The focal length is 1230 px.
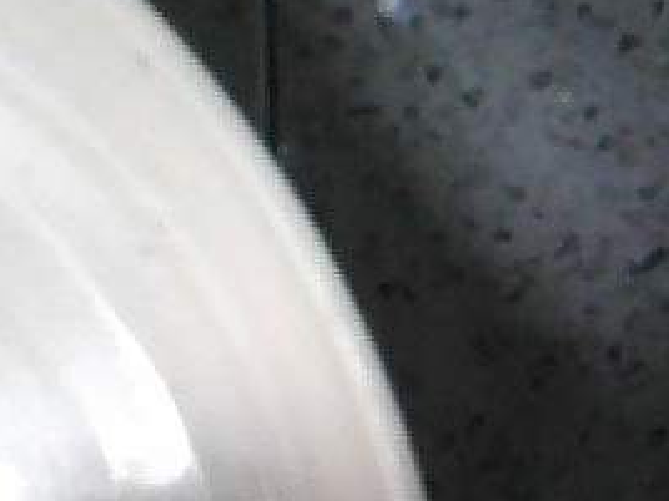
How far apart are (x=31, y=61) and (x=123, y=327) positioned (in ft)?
0.096

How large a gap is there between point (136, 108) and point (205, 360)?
2.7cm

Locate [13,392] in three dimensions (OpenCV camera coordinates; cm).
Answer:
(-3.5, 1.6, 13.9)

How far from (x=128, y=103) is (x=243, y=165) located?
1.4 centimetres

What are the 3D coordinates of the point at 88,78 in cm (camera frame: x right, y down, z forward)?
(-2.5, -1.7, 12.9)

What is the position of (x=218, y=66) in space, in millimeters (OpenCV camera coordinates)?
(-13, -21, 141)

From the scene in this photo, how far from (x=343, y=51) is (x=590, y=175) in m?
0.031

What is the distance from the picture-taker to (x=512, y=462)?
136 millimetres

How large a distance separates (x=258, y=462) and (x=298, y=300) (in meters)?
0.020

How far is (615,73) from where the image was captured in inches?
5.23

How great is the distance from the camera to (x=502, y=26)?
135mm

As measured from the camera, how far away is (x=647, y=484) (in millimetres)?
134

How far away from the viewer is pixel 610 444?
0.134m

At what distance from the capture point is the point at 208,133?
0.125 m

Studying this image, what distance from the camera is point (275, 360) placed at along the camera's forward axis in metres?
0.127

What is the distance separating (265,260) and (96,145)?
0.073 ft

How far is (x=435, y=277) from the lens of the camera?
13.7 cm

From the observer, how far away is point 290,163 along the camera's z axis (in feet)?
0.458
